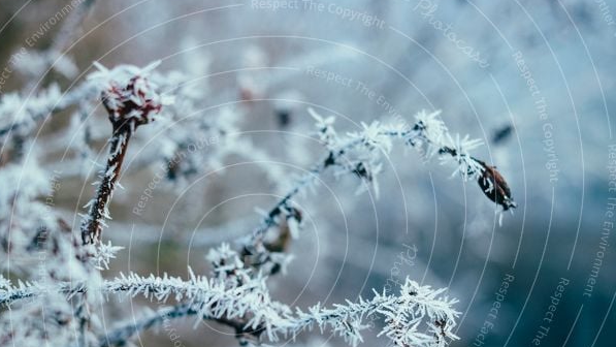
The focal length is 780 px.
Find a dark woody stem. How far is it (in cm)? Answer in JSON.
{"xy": [107, 180], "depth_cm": 15.3}
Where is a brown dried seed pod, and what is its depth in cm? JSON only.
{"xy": [495, 186], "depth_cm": 16.0}
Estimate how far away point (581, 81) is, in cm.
20.0
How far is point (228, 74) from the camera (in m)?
0.20
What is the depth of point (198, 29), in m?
0.20
